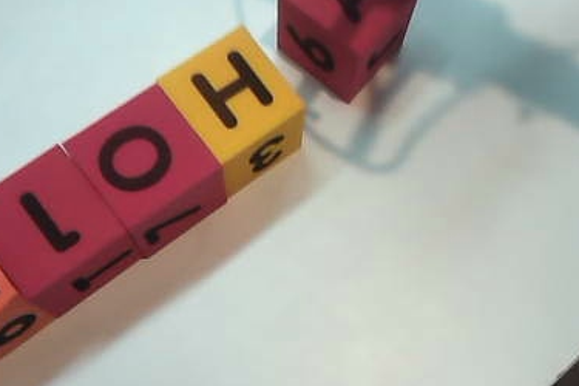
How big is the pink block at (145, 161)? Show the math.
True size ≈ 6.4 cm
Opposite edges: (110, 113), (191, 224)
Size in pixels = √((191 − 110)² + (224 − 113)²) = 137 px
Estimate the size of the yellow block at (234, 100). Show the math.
True size ≈ 6.5 cm
Opposite edges: (202, 50), (275, 163)
Size in pixels = √((275 − 202)² + (163 − 50)²) = 135 px
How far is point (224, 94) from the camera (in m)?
0.304
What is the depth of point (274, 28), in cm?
38.6
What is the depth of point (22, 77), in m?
0.367
